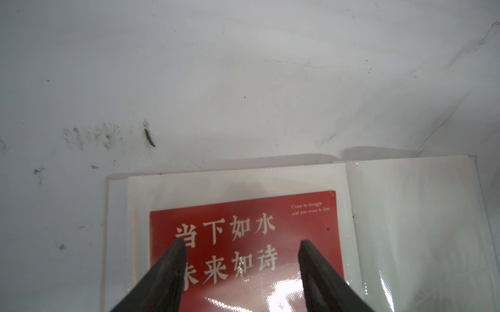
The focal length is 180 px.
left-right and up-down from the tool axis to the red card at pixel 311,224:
right by 2.0 in, then down by 0.9 in
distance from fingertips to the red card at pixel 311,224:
2.6 in
